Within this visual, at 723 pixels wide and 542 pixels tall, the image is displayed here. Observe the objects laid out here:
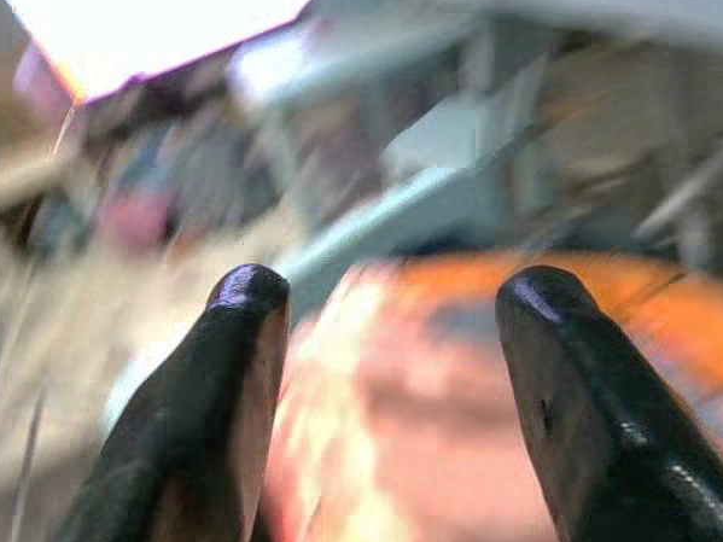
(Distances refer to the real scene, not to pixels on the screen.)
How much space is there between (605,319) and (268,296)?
0.189 ft

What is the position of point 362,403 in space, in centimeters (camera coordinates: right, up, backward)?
(0.1, -6.0, -22.1)

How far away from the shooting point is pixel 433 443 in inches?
8.03

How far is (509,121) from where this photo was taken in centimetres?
104.1

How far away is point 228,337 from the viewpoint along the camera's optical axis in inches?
2.86

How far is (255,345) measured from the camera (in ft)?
0.246

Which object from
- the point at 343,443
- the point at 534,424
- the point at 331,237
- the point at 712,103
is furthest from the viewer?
the point at 712,103

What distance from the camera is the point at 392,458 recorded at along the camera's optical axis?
205 mm

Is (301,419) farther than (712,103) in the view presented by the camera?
No

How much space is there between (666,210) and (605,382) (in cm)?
99.0

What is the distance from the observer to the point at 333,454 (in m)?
0.212

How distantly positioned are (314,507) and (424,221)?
0.275 meters

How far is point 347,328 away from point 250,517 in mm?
168

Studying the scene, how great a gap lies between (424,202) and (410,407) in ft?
0.811

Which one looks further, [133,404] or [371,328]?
[371,328]

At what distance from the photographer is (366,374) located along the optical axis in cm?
22.8

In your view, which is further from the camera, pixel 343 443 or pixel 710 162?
pixel 710 162

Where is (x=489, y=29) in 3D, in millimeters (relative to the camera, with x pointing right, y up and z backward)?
(223, 421, -840)

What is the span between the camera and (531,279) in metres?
0.096

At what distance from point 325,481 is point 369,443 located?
25mm

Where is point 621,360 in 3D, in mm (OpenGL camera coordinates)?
(36, -12, -67)

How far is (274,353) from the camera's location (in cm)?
8.9

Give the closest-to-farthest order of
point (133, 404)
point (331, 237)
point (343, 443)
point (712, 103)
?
point (133, 404) < point (343, 443) < point (331, 237) < point (712, 103)
